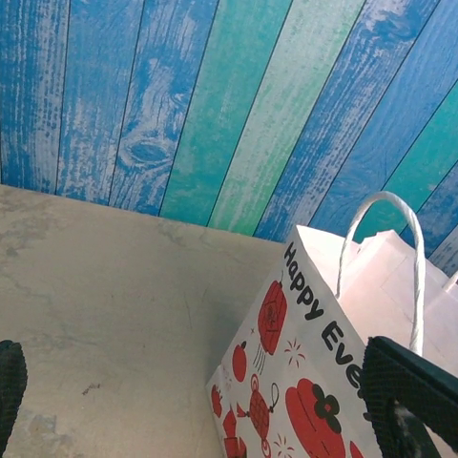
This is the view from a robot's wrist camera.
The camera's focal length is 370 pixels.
I need the offset from my fingertips to the bag at <285, 393> along my own left/right, up/down and forward/back axes. Tell me briefly. Move 7.2 cm to the right, 16.9 cm down and 12.7 cm forward.
To get my fingers lined up with the thin white loop handle at <452, 279>, which way and how far do I move sideways? Tell me briefly. Approximately 20.2 cm to the right.
How far forward is the thin white loop handle at <452, 279>, measured from the fingertips along where the gripper points? Tell me briefly. About 16.9 cm.
